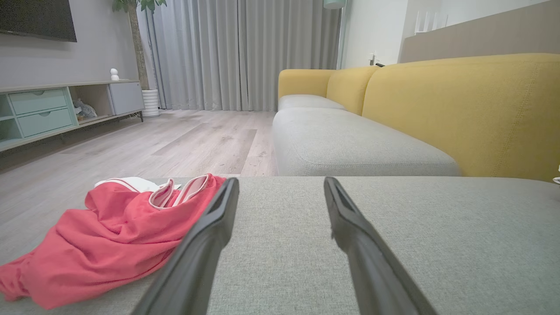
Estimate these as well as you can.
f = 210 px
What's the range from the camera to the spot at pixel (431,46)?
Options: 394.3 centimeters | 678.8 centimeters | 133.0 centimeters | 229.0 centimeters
133.0 centimeters

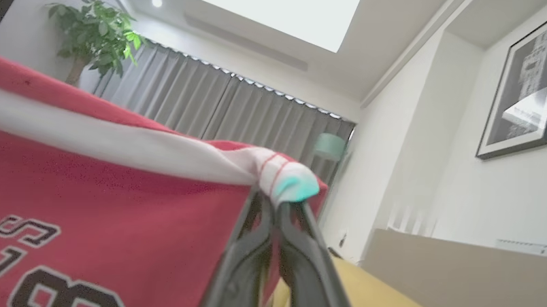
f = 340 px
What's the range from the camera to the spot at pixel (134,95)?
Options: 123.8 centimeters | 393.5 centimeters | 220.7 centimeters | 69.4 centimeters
393.5 centimeters

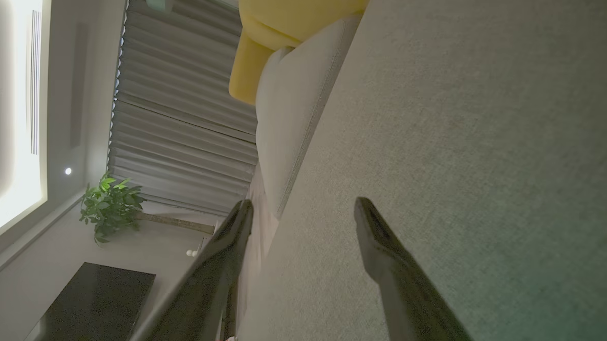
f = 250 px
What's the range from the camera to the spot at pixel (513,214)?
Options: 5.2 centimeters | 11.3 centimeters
11.3 centimeters

